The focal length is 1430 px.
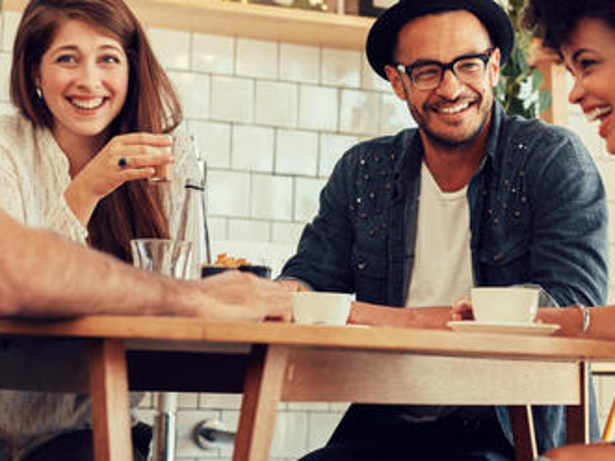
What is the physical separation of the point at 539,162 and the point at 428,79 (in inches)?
11.1

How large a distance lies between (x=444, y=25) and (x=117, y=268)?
4.07 feet

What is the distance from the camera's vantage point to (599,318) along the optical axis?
6.80 ft

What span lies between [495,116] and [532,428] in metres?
0.68

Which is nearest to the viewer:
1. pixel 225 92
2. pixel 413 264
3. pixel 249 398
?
pixel 249 398

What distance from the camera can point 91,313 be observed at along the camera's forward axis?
166cm

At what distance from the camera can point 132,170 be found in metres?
2.61

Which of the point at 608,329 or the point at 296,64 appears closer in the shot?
the point at 608,329

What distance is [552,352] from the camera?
69.6 inches

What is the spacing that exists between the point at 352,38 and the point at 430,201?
5.48ft

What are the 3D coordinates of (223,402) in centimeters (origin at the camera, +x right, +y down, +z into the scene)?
(-24, 50, 423)

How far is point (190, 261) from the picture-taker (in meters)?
2.27

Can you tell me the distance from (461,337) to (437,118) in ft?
3.46

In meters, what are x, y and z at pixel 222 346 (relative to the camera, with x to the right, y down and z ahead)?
(-0.10, 0.14, 1.78)

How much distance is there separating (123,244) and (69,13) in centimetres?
52

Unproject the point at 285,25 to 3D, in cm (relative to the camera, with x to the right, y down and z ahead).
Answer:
(-6, -60, 417)

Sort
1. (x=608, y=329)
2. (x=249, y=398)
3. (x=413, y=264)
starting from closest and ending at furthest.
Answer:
1. (x=249, y=398)
2. (x=608, y=329)
3. (x=413, y=264)

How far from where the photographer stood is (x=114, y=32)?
302cm

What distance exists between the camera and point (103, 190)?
104 inches

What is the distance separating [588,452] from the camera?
1.69m

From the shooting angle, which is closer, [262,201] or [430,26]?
[430,26]

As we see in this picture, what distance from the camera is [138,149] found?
2.60 meters

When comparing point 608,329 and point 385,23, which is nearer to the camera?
point 608,329
